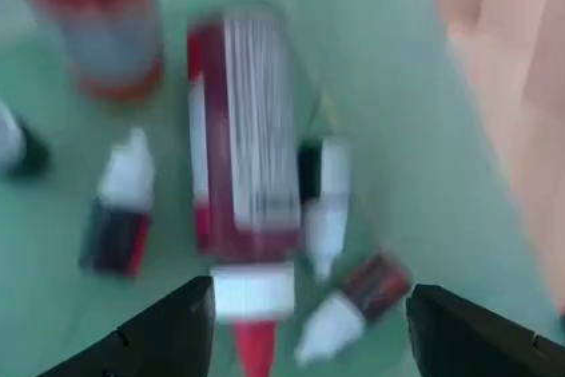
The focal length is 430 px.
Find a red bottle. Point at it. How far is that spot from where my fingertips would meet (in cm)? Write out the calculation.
Where the fingertips would meet: at (316, 298), depth: about 11.0 cm
Red bottle: at (238, 58), depth: about 13.2 cm
Forward = object depth - fingertip depth = 13.2 - 11.0 = 2.2 cm
Right of the fingertips: about -2.2 cm
Down from the fingertips: about -6.9 cm
Straight-line distance = sqrt(forward^2 + right^2 + down^2) = sqrt(2.2^2 + (-2.2)^2 + (-6.9)^2) = 7.6 cm
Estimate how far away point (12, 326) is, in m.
0.144
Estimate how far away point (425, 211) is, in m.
0.182
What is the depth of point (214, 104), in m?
0.132
